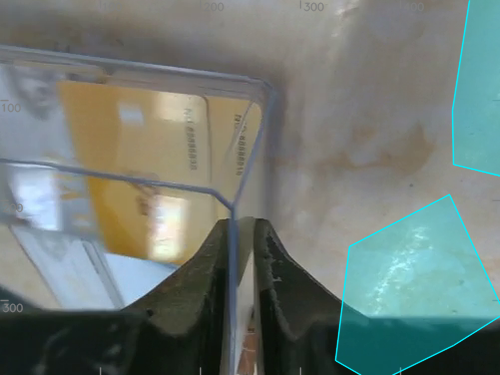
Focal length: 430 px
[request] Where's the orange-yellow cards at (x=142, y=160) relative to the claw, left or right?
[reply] Left.
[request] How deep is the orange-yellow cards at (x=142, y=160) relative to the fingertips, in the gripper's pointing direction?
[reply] Approximately 0.037 meters.
